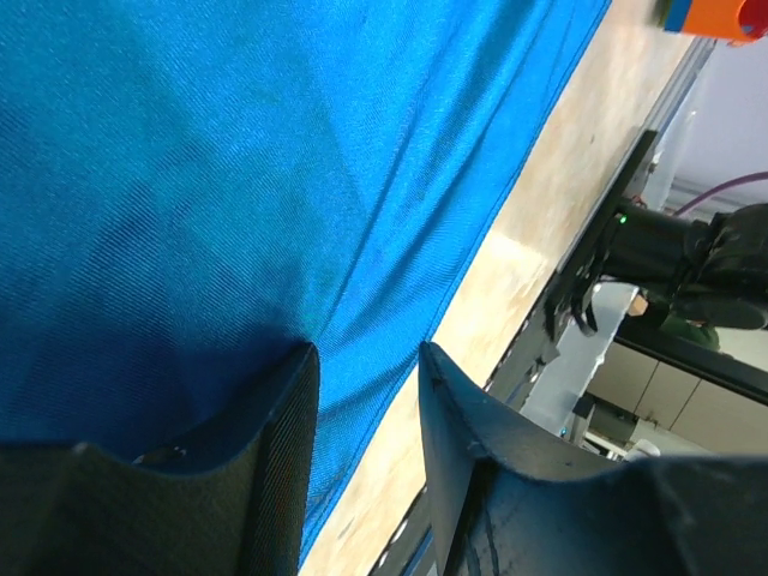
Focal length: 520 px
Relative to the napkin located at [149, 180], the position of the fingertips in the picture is lower.
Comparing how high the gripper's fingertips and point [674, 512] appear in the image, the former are higher.
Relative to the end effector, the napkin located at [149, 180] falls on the left.
